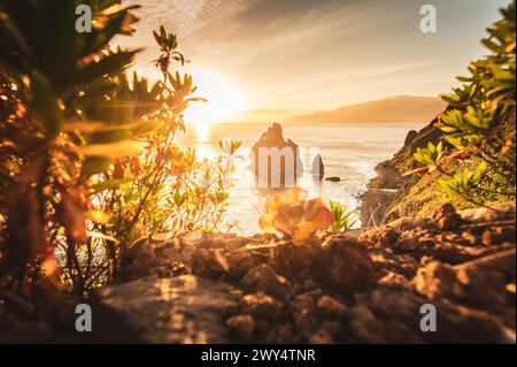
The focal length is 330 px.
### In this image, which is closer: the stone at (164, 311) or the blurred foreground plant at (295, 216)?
The stone.

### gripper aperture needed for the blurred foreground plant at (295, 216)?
11.4 cm.

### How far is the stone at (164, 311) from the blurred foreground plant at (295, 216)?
23.8 cm.

